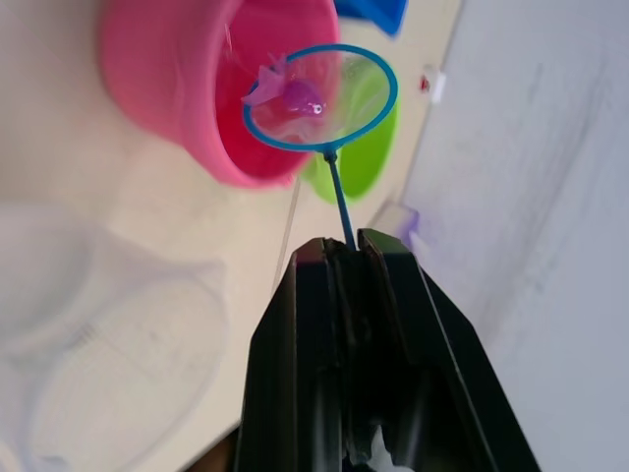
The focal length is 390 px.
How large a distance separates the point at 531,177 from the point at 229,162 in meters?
0.644

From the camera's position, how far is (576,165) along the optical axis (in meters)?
0.625

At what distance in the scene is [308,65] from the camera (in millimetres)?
191

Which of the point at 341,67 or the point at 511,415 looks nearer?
the point at 511,415

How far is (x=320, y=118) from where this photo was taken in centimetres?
18.3

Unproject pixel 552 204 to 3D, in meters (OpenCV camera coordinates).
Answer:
(0.408, -0.050, 0.655)

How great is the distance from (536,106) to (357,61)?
1.924ft

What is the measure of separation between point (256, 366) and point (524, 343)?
2.616ft

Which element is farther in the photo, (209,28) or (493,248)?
(493,248)

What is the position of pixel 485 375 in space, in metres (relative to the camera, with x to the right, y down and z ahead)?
(0.026, 0.022, 0.059)

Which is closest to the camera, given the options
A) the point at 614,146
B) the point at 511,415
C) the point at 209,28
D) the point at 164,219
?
the point at 511,415

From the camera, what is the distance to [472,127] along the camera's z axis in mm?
698

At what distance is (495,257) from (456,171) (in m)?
0.177

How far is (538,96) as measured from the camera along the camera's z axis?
63.8cm

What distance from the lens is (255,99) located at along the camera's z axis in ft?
0.600

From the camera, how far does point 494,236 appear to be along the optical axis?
0.715m

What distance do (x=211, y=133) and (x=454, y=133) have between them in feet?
2.088

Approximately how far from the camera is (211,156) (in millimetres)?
177

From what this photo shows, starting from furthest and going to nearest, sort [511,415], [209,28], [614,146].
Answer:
[614,146]
[209,28]
[511,415]

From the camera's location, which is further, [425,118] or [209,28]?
[425,118]

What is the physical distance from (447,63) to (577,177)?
0.977 ft

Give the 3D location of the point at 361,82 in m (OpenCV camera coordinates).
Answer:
(0.022, -0.074, 0.187)

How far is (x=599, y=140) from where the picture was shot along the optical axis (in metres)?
0.604
